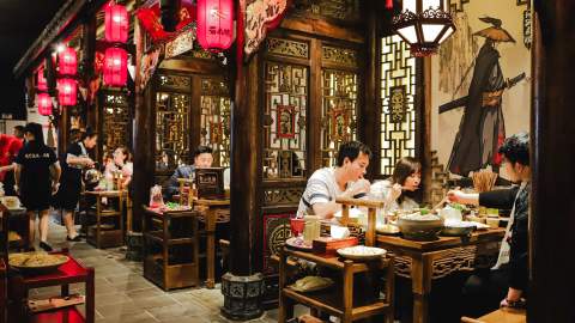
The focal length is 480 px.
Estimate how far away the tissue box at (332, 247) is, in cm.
397.5
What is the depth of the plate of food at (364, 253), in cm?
379.9
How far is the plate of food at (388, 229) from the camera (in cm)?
421.9
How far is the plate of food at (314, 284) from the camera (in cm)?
404.7
